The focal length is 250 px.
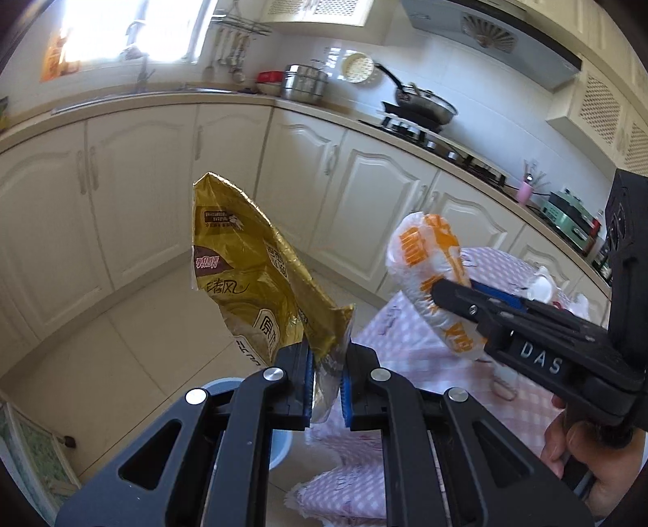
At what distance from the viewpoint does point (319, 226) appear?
120.5cm

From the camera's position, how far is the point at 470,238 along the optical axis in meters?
0.872

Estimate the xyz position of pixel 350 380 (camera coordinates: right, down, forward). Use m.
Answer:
(0.009, 0.038, 0.076)

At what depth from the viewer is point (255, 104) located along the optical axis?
92.1 centimetres

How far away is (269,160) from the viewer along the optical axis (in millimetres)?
1173

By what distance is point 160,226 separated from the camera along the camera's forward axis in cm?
85.2

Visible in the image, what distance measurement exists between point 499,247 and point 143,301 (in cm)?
147.4

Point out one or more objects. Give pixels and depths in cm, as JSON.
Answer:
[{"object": "gold snack bag", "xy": [260, 276], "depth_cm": 11.0}]

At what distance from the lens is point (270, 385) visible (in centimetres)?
7.0

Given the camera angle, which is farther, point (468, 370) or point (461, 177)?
point (461, 177)

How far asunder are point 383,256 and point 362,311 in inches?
11.63

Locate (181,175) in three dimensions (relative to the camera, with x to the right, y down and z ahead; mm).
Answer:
(-550, -337, 815)

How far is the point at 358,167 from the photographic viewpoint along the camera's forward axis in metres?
0.981

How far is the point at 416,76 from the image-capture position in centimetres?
110.4

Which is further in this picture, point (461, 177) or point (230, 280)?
point (461, 177)

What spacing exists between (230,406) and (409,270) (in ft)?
0.456

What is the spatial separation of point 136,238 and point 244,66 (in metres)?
1.300

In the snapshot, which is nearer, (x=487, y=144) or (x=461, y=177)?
(x=461, y=177)
